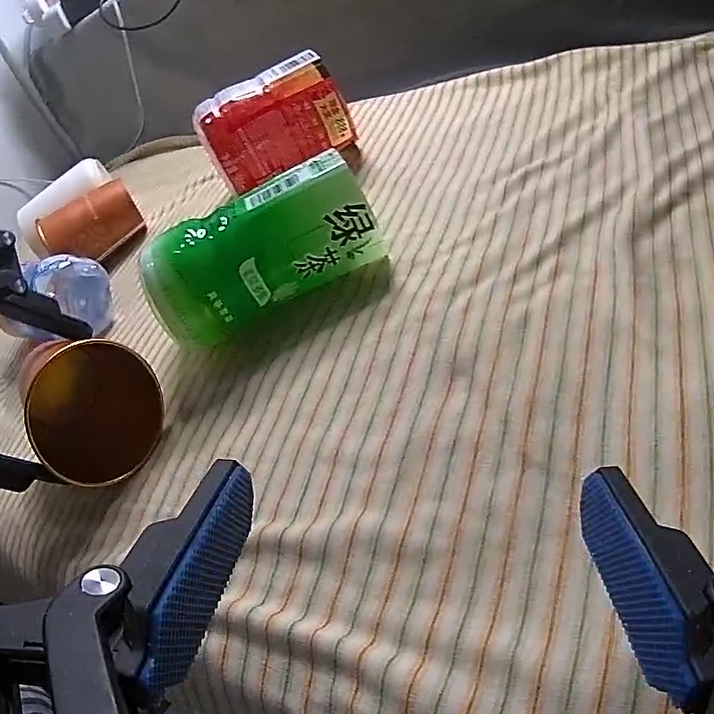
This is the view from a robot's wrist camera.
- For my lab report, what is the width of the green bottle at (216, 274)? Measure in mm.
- Around 56 mm.
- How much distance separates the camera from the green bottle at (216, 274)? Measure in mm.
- Around 246 mm.
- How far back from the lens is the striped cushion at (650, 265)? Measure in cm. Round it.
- Around 22 cm.
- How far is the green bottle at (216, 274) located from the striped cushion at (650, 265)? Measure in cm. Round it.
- Around 19 cm.
